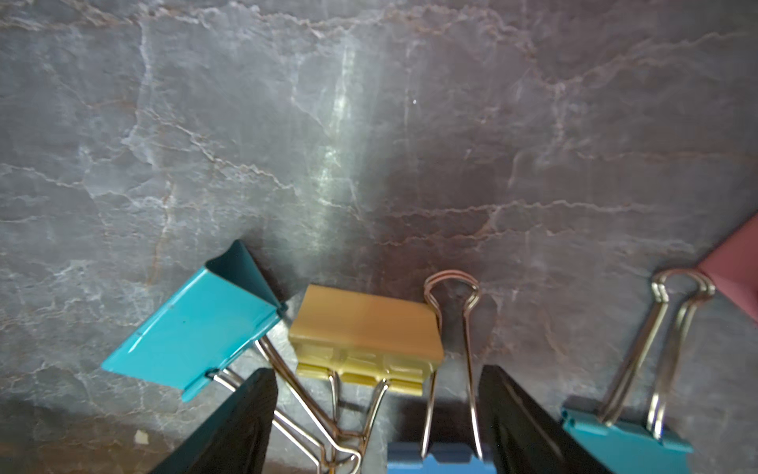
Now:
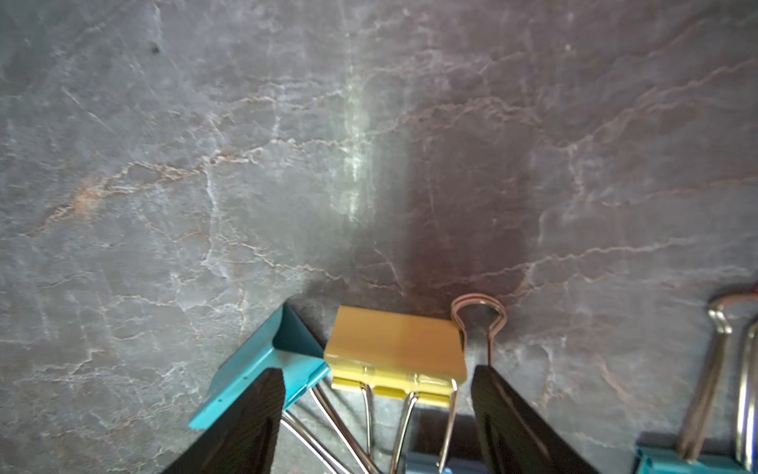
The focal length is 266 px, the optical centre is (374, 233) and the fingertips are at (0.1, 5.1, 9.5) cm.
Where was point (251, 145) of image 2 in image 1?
[204, 3]
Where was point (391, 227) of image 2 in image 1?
[357, 138]
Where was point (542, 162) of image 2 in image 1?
[528, 96]
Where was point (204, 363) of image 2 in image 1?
[111, 266]
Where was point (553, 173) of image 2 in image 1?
[536, 111]
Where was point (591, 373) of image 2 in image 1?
[534, 331]
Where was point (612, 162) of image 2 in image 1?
[595, 110]
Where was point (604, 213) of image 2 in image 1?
[577, 165]
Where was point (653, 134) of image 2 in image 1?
[638, 90]
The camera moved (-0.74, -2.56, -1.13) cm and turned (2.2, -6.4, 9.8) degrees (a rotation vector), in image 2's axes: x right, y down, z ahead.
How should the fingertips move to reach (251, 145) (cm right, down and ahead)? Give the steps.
Same point in image 1: (204, 3)
Lens distortion: small
With the camera's turn undone = (204, 3) rotated by (-2.2, 6.4, -9.8) degrees = (216, 61)
Parallax in y = 61 - 145 = -84 px
Pixels from centre = 61 - 233 = -172 px
Depth = (focal length * move down - pixels from centre * move ahead) / parallax = (266 * (-2.56) - (-172) * (-1.13)) / (-84) = (-680.96 - 194.36) / (-84) = -875.32 / (-84) = 10.4 cm
Right of the camera ≈ -4.8 cm
Down from the camera ≈ -3.2 cm
Offset = (right, down, depth) - fingertips = (-4.8, -3.2, 10.4) - (0.1, 5.1, 9.5) = (-4.9, -8.3, 0.9) cm
Between the fingers? no
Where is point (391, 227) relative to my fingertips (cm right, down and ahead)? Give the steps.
Same point in image 1: (357, 138)
Lens distortion: small
With the camera's turn undone = (357, 138) rotated by (-2.2, 6.4, -9.8) degrees = (372, 151)
Parallax in y = 151 - 227 = -76 px
Pixels from centre = 151 - 233 = -82 px
Depth = (focal length * move down - pixels from centre * move ahead) / parallax = (266 * (-2.56) - (-82) * (-1.13)) / (-76) = (-680.96 - 92.66) / (-76) = -773.62 / (-76) = 10.2 cm
Right of the camera = (x - centre x) * depth / focal length = (391 - 374) * 10.2 / 266 = 0.7 cm
Down from the camera = (y - centre y) * depth / focal length = (227 - 233) * 10.2 / 266 = -0.2 cm
Offset = (right, down, depth) - fingertips = (0.7, -0.2, 10.2) - (0.1, 5.1, 9.5) = (0.6, -5.3, 0.7) cm
Between the fingers? no
